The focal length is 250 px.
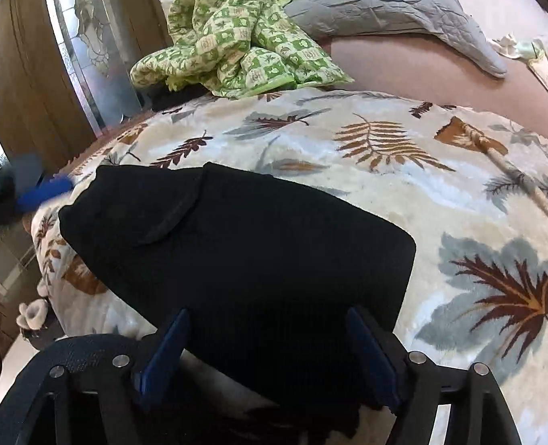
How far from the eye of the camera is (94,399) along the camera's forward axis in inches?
1.81

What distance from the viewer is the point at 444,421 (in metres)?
0.07

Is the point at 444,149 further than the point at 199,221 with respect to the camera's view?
Yes

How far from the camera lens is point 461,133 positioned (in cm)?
29.2

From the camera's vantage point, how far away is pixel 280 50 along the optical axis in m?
0.50

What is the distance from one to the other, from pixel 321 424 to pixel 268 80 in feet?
1.98

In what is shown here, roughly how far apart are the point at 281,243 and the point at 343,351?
0.07 meters

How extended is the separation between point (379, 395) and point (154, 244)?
0.18 metres

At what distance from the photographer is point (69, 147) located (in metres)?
0.80

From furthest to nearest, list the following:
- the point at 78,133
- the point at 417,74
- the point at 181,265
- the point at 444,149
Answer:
the point at 78,133 → the point at 417,74 → the point at 444,149 → the point at 181,265

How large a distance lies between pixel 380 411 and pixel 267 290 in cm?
9.4

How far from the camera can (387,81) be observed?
49.2cm

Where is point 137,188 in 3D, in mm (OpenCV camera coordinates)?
(-146, -39, 237)

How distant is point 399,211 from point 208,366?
0.617ft

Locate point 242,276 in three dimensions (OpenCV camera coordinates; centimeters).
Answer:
(-1.9, 3.2, 14.4)

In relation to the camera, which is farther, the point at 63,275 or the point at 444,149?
the point at 444,149

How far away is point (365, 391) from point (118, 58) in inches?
55.71

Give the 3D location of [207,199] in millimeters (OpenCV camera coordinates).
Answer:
(-53, -18, 194)

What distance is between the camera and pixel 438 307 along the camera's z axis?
127 millimetres

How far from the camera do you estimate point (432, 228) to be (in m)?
0.17

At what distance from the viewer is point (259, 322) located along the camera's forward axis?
128 mm

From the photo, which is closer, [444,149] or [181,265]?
[181,265]

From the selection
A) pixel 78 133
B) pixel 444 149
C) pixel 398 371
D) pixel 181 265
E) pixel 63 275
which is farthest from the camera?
pixel 78 133
